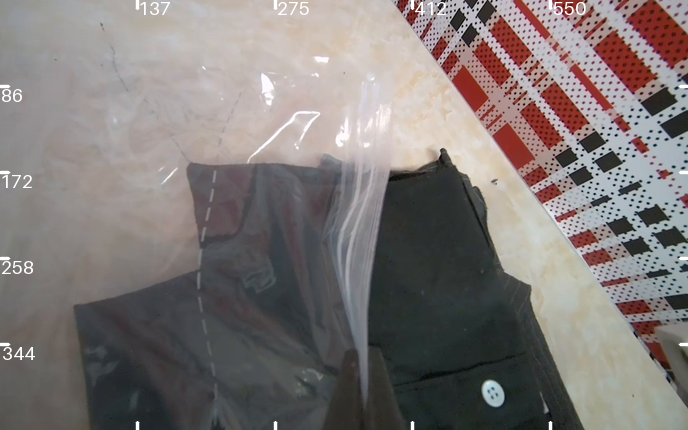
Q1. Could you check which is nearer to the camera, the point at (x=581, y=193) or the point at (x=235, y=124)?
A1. The point at (x=235, y=124).

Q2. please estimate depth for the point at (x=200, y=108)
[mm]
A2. 223 millimeters.

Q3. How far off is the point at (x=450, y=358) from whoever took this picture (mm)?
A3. 157 millimeters.

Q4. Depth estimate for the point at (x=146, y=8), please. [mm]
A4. 241 millimeters.

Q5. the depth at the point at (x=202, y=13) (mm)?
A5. 262 millimeters.

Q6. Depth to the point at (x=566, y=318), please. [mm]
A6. 274 millimeters.

